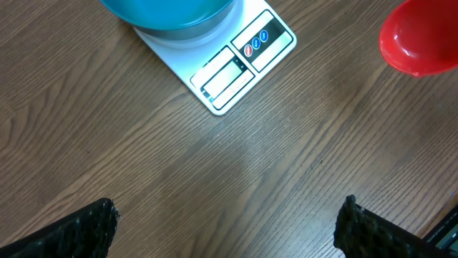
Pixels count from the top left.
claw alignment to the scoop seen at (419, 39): Right by 16.0 cm, up by 5.5 cm.
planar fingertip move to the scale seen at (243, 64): Right by 1.8 cm, up by 1.4 cm.
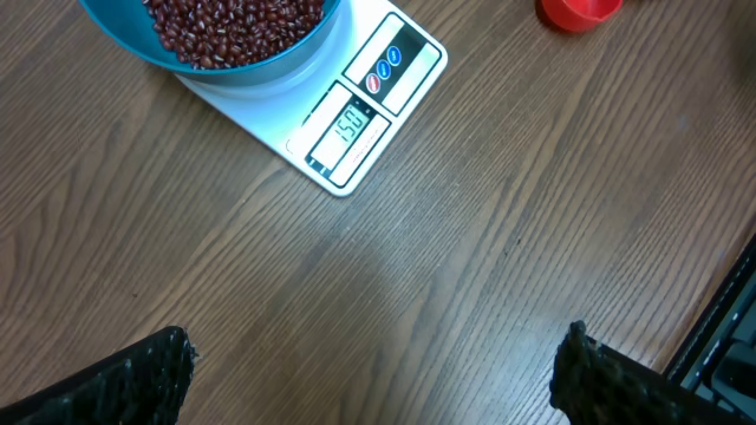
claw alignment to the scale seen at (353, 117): Left by 2.1 cm, up by 0.7 cm.
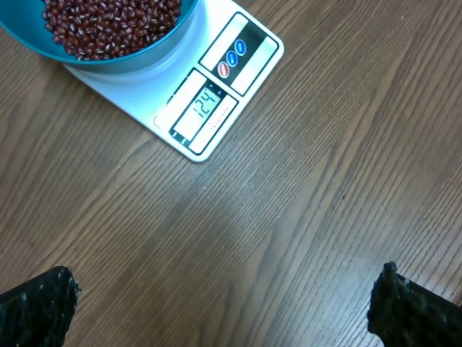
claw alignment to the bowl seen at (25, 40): Left by 14.5 cm, up by 6.1 cm.
